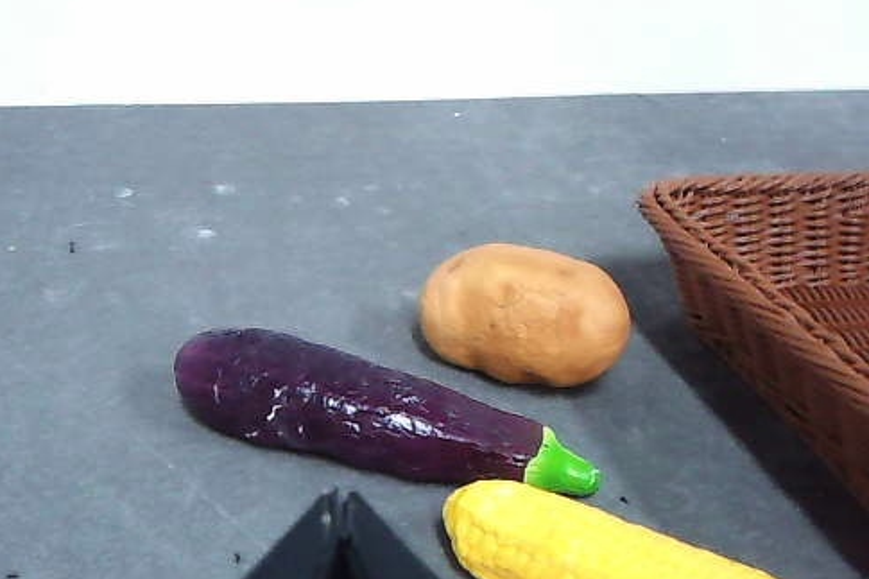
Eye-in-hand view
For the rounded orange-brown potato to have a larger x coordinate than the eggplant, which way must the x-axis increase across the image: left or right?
Right.
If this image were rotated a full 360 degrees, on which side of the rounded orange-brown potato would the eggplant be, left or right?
Left.
